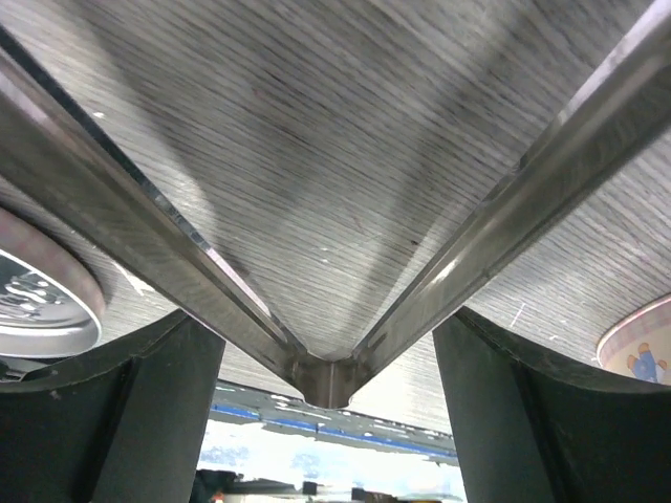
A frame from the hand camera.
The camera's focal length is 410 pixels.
Which is the more faraway one, the surface at (x=178, y=390) or the surface at (x=91, y=52)? surface at (x=178, y=390)
is the surface at (x=279, y=445) closer than 100 cm to the camera Yes
Which one is more distant from the lens: the surface at (x=494, y=35) or the surface at (x=632, y=235)? surface at (x=632, y=235)
Range to the surface at (x=213, y=311) in centimetres? Just the number. 11.7
